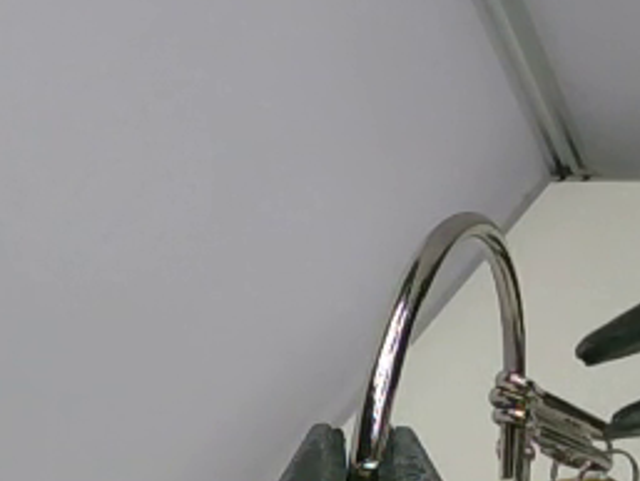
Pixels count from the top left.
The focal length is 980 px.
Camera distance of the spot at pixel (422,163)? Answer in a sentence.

It's roughly 89.6 centimeters from the lens.

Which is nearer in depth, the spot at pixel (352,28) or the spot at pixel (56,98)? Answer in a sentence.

The spot at pixel (56,98) is nearer.

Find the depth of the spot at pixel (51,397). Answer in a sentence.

I'd say 68.9 centimeters.

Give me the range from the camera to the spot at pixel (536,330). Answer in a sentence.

That's 79.1 centimeters.

